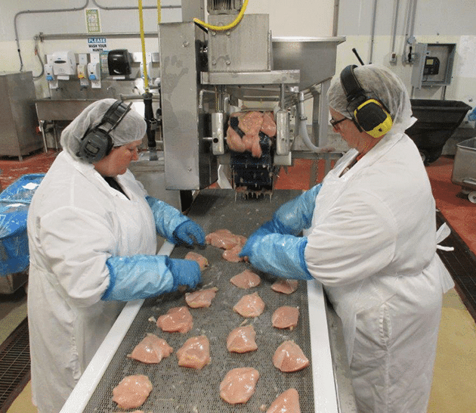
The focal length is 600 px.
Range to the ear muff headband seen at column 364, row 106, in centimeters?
~169.4 cm.
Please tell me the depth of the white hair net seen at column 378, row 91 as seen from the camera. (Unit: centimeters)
~172.2 cm.
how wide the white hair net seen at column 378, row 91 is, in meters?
~0.242 m.
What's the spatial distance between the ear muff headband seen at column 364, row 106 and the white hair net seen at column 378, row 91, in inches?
~2.9 in.
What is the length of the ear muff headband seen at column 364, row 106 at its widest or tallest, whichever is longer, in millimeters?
~217 mm.
